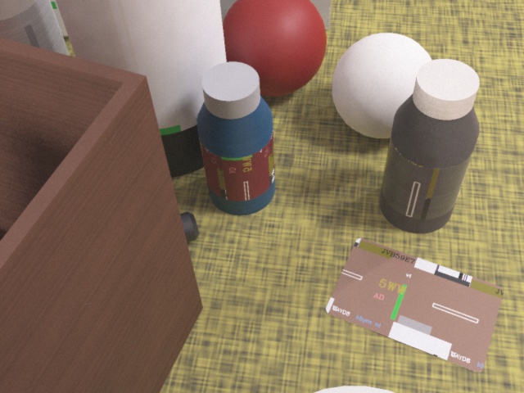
By my estimate, the card at pixel (417, 304) is fourteen inches from the camera.
The straight-line distance between pixel (86, 23) and the ball at pixel (376, 81) is seven inches.
The z-distance from the camera to the ball at pixel (376, 81) is fifteen inches.
